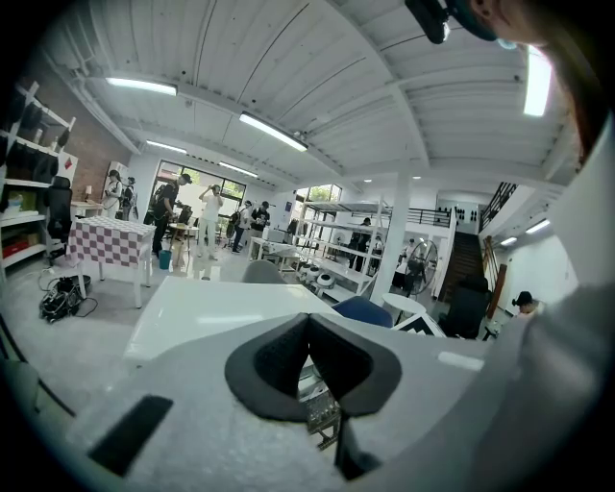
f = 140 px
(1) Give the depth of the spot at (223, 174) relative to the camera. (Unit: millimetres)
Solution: 4342 millimetres from the camera.
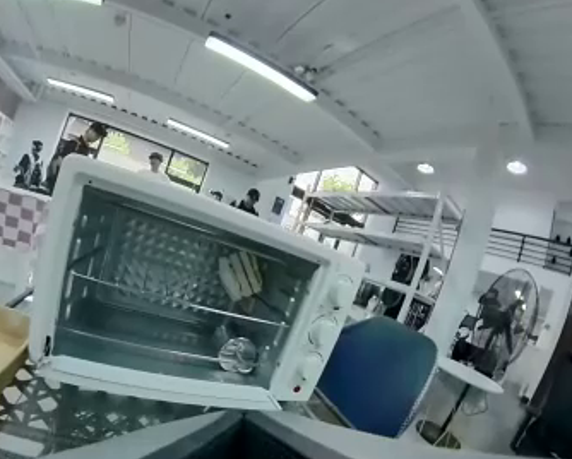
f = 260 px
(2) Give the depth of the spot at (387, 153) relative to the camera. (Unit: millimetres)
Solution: 3553 millimetres from the camera.
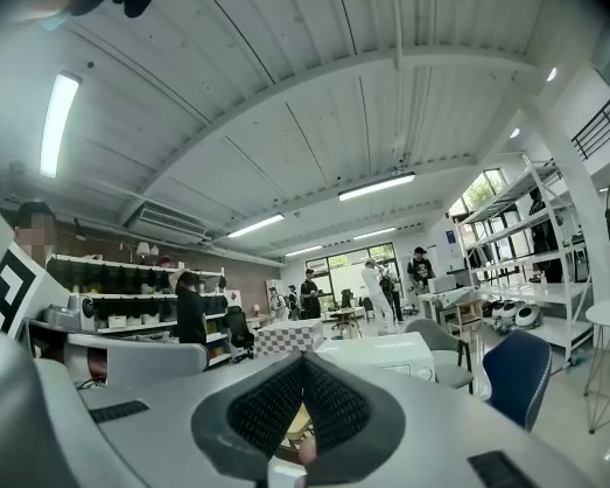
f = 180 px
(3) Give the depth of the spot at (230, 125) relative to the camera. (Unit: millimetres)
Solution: 1421 millimetres from the camera.
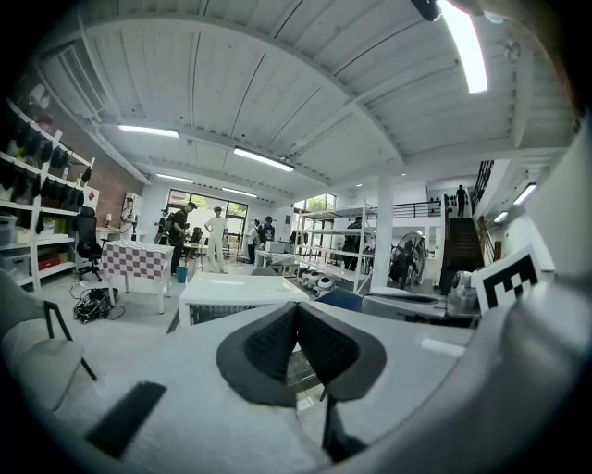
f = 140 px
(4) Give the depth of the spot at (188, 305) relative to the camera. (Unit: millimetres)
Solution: 307 millimetres from the camera.
